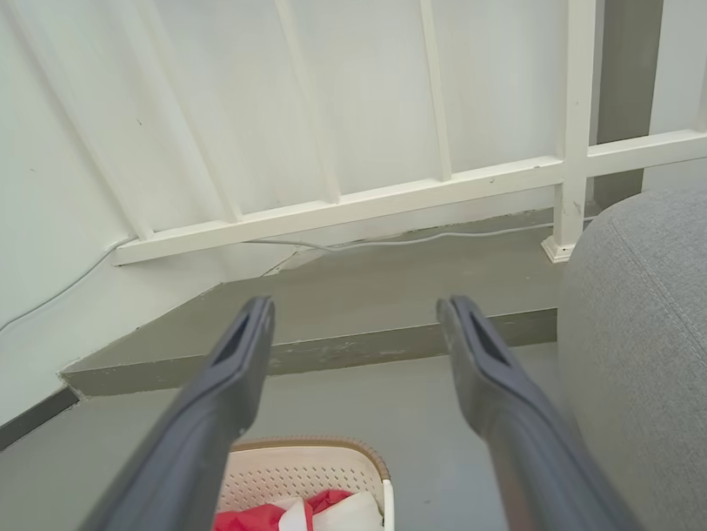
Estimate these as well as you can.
> Tell me the distance from the camera to the surface at <348, 501>. I need it in cm. Reply in plain English.
That's 49.7 centimetres.
> Of the surface at <199, 436> and the surface at <159, 89>, which one is farther from the camera? Reply in plain English.
the surface at <159, 89>
> how far away is the surface at <296, 119> from the camera in this shot
I need it in cm. Reply in plain English.
Around 90.9 centimetres.
> Give me the depth of the surface at <602, 344>. I need it in cm. Reply in plain English.
Somewhere near 36.7 centimetres.
> Estimate depth: the surface at <669, 104>. I need it in cm. Reply in plain English.
Roughly 79.1 centimetres.
